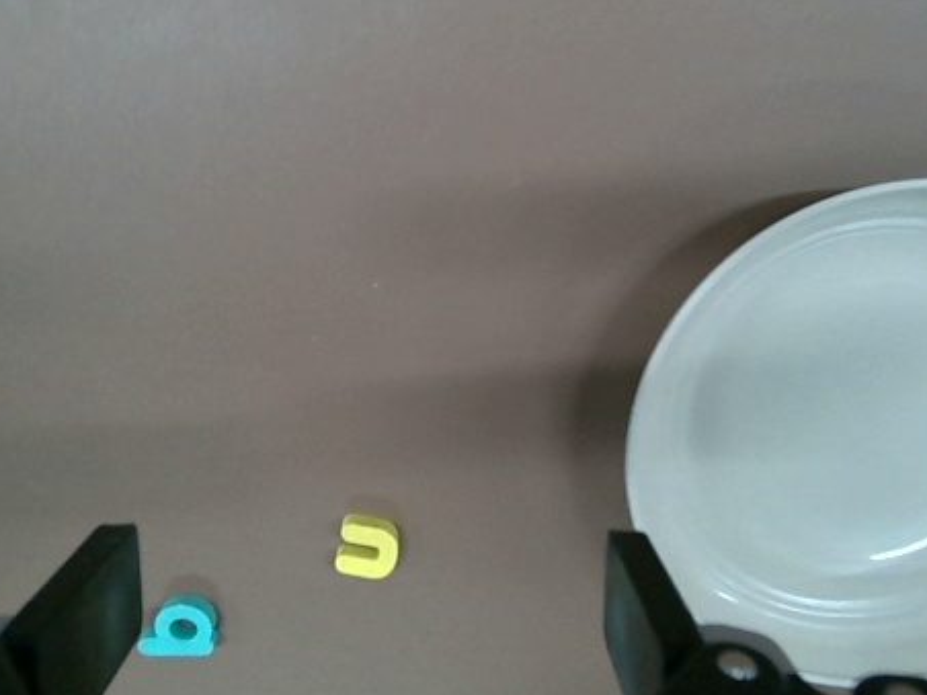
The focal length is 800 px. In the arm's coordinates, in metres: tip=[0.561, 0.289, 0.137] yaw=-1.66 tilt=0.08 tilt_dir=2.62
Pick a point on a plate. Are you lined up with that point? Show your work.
Plate: at (858, 429)
Spot straight below the gripper: (412, 343)
Offset right in the image ≈ 0.172 m
Offset up in the image ≈ -0.034 m
Image right, in the arm's axes = (cos(yaw), sin(yaw)) = (cos(-1.66), sin(-1.66)) = (-0.089, -0.996)
Image up, in the arm's axes = (-sin(yaw), cos(yaw)) = (0.996, -0.089)
Move = offset right * image right + offset up * image up = 0.172 * (-0.089, -0.996) + (-0.034) * (0.996, -0.089) = (-0.049, -0.168) m
Target = tip + move = (0.561, 0.289) + (-0.049, -0.168) = (0.512, 0.121) m
Length of the move = sqrt((-0.049)^2 + (-0.168)^2) = 0.175 m
Lined up (within 0.02 m)? 0.175 >= 0.02, so no
